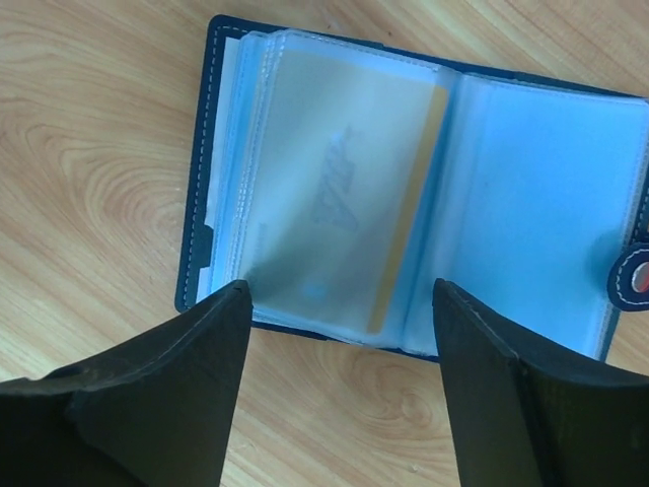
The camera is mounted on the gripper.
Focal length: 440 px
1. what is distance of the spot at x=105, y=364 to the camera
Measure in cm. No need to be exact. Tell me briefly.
The spot at x=105, y=364 sits about 8 cm away.
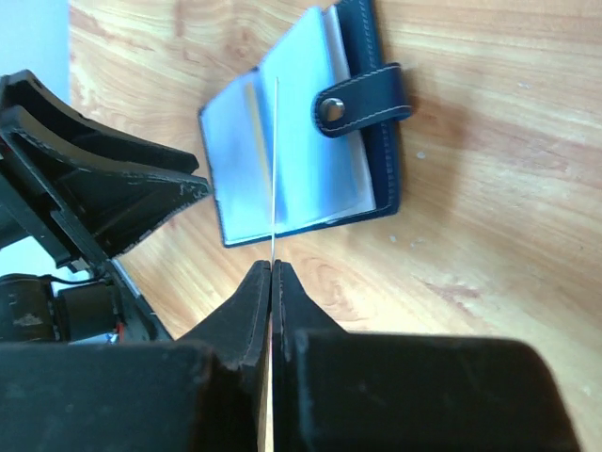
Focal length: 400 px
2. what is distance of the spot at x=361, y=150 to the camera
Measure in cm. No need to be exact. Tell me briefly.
The spot at x=361, y=150 sits about 18 cm away.
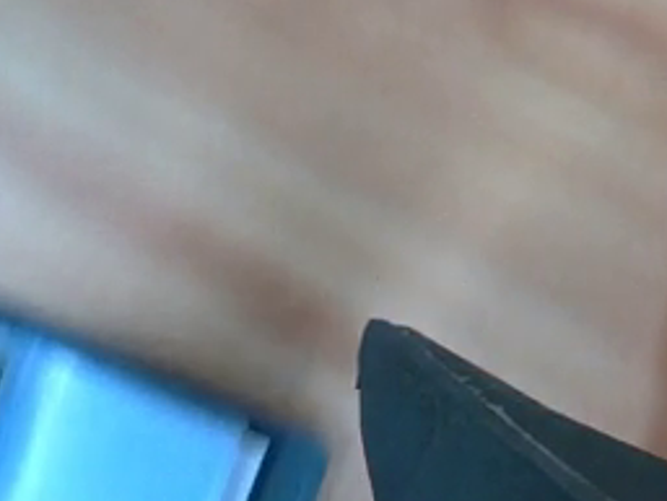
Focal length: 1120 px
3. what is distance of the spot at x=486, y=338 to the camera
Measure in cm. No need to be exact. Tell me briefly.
The spot at x=486, y=338 sits about 29 cm away.
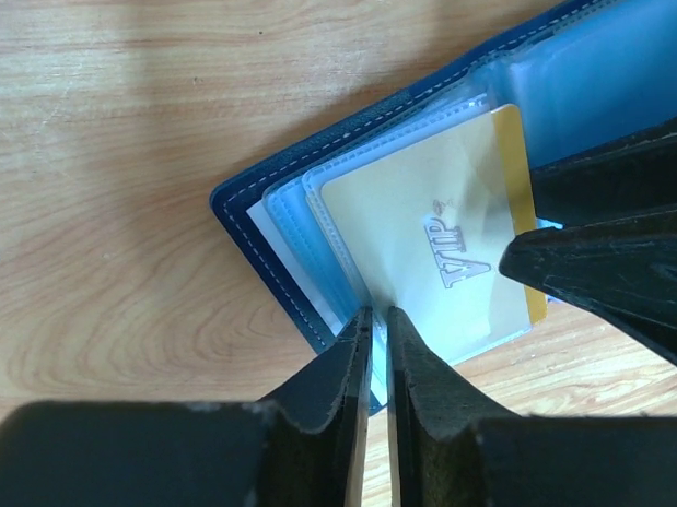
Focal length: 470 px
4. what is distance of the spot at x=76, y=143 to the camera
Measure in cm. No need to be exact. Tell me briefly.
The spot at x=76, y=143 sits about 11 cm away.
